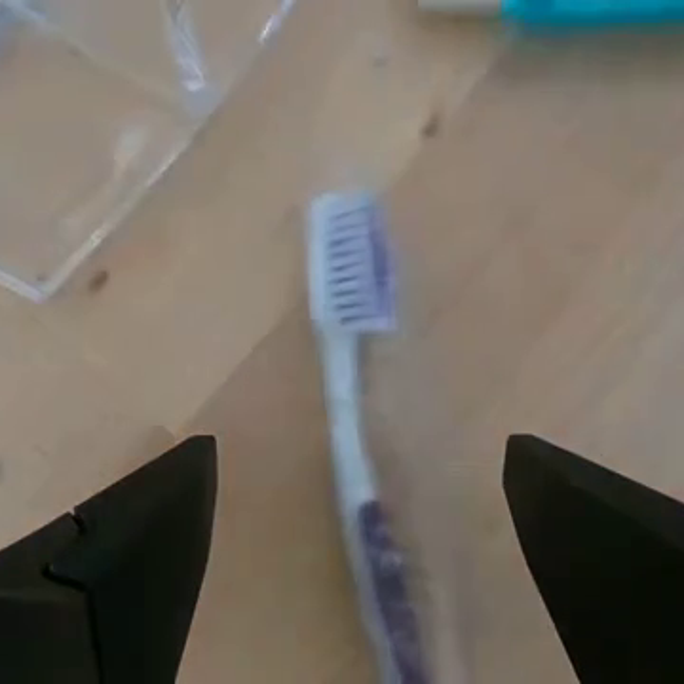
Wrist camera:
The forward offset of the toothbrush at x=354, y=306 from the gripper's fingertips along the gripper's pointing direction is 28 mm.
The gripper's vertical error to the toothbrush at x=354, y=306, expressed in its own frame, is 19 mm up.
